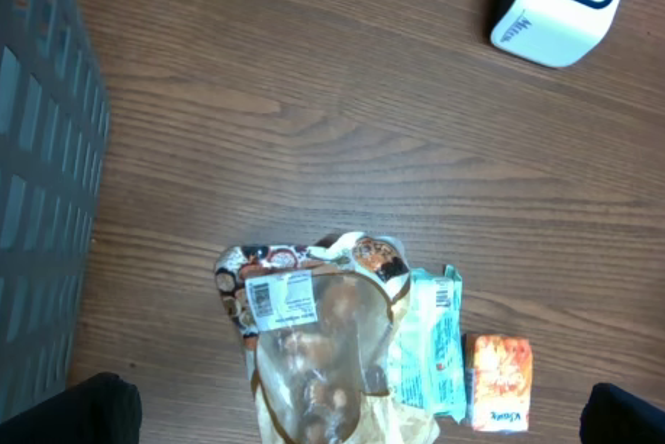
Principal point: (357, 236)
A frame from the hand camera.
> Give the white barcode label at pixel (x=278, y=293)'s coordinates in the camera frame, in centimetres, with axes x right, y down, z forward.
(-5.7, 4.1, 34.1)
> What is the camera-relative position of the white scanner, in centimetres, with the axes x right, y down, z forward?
(16.2, -18.4, 38.3)
